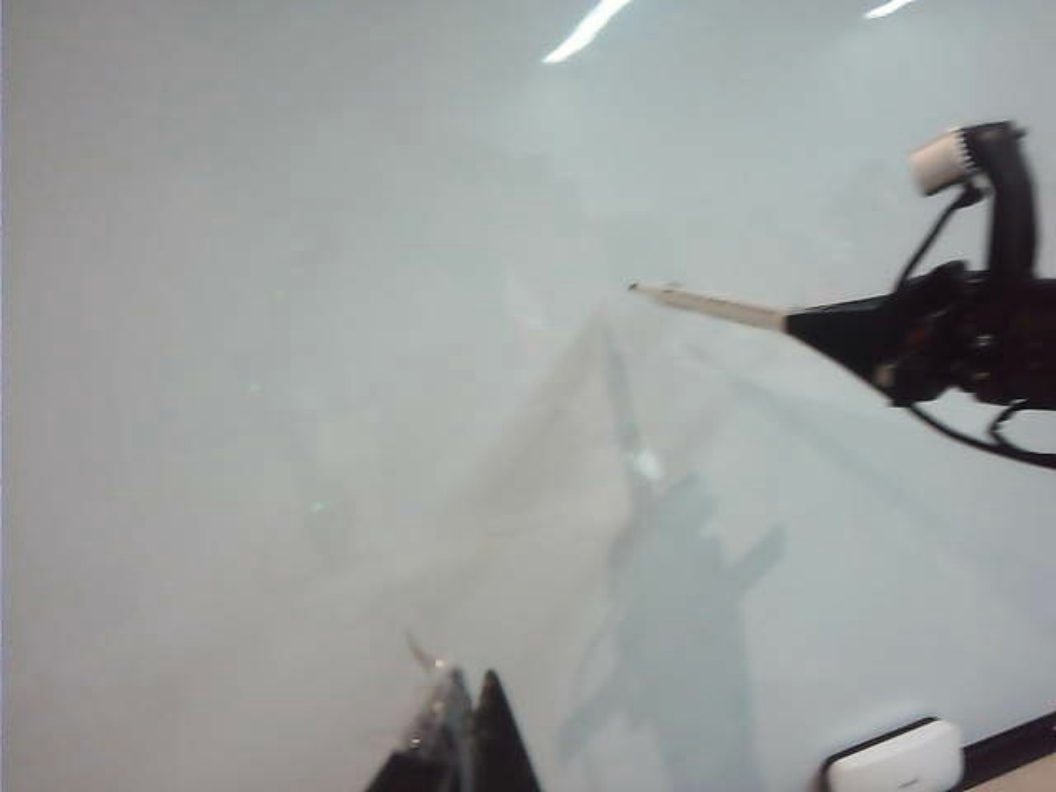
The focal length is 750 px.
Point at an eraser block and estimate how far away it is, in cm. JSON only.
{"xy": [893, 756], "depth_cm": 65.3}
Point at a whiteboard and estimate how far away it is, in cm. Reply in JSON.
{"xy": [249, 330], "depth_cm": 48.1}
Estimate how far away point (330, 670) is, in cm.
53.1
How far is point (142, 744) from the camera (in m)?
0.505
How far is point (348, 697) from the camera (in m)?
0.538
